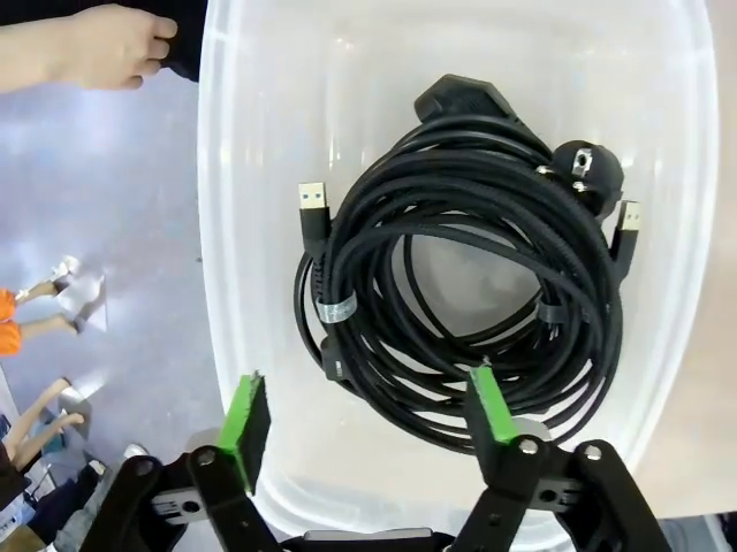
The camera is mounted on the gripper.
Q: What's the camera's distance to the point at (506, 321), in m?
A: Around 0.246 m
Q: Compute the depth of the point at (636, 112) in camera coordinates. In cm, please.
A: Around 20.8 cm
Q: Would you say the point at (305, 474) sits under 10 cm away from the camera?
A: No
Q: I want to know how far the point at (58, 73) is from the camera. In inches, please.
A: Around 10.5 in
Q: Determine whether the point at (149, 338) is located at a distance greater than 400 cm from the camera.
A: No
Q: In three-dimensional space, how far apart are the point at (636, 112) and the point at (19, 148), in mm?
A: Around 2352 mm
